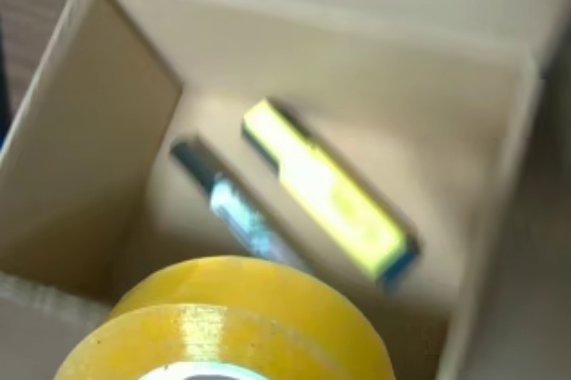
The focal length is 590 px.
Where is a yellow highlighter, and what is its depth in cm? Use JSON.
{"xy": [346, 210], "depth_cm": 29.1}
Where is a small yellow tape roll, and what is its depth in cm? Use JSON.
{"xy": [228, 310], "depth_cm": 9.1}
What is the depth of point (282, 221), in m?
0.310
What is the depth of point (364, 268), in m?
0.298
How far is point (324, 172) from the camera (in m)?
0.296
